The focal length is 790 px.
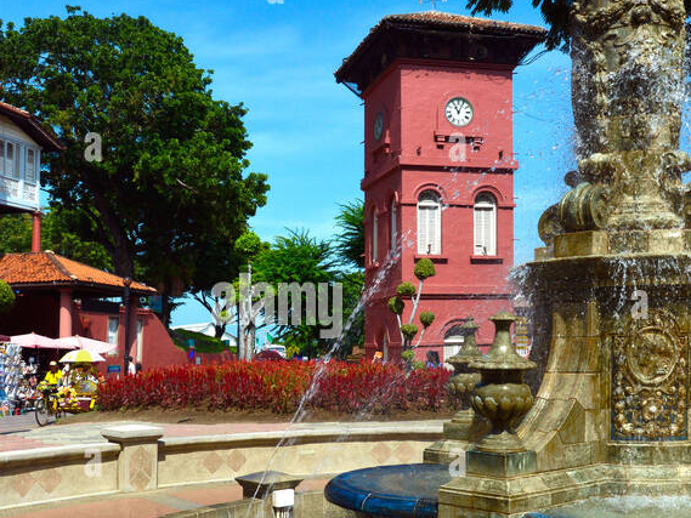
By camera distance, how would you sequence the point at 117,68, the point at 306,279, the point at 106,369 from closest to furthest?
the point at 106,369, the point at 117,68, the point at 306,279

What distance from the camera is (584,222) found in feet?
20.5

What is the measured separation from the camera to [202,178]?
39.8 metres

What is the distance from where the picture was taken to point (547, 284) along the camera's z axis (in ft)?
21.5

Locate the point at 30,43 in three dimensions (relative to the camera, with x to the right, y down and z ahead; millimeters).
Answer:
(-16037, -10833, 40342)

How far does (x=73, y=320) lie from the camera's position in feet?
106

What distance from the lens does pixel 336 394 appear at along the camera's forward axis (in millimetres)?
19012

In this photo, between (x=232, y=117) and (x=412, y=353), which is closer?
(x=412, y=353)

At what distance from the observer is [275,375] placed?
20.4 metres

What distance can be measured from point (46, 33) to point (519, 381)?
40575 mm

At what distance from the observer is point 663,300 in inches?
240

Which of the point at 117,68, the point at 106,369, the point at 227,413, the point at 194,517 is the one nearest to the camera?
the point at 194,517

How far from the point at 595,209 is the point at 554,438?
5.86ft

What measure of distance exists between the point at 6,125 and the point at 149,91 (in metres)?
8.73

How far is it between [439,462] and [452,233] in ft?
89.1

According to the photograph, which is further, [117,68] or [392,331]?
[117,68]

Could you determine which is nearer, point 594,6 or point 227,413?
point 594,6

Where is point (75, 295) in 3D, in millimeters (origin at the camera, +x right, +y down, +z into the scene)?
(-11673, 1589, 33115)

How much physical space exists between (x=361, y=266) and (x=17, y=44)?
76.4 ft

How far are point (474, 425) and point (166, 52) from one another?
3883 centimetres

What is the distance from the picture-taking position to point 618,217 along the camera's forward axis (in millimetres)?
6387

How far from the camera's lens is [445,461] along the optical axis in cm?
780

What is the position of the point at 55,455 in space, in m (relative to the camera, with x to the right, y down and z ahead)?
(-4.06, 2.74, 10.40)
